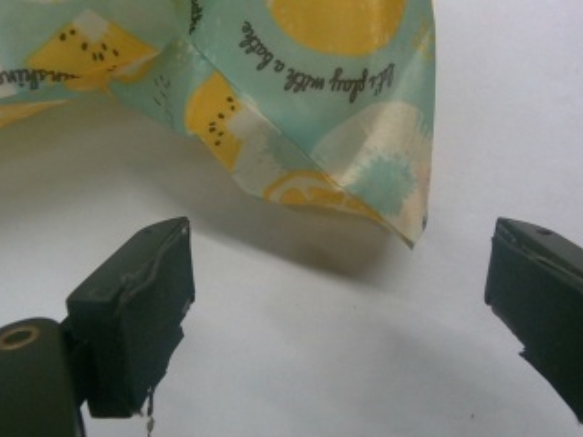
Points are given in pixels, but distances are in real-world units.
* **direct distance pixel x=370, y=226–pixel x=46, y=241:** 12 centimetres
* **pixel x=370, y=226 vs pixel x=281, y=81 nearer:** pixel x=281, y=81
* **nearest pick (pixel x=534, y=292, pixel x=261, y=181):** pixel x=534, y=292
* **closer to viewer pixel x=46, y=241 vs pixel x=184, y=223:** pixel x=184, y=223
